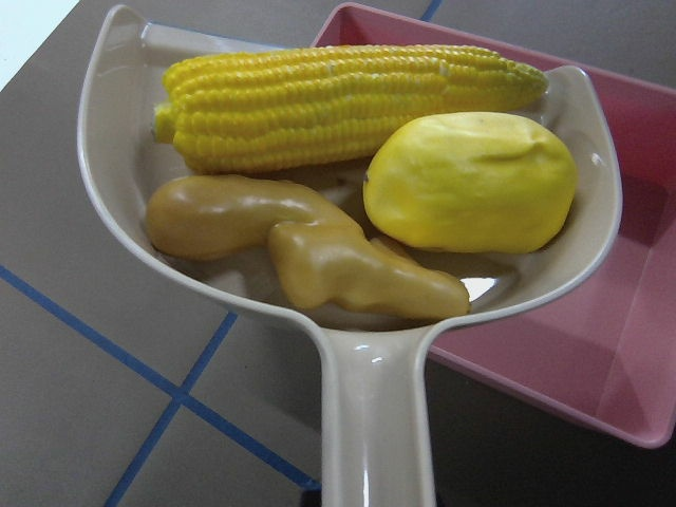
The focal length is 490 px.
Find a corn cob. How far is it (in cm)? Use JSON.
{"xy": [285, 108], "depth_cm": 18.5}
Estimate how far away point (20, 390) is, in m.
0.44
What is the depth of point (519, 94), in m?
0.22
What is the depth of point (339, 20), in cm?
42.4
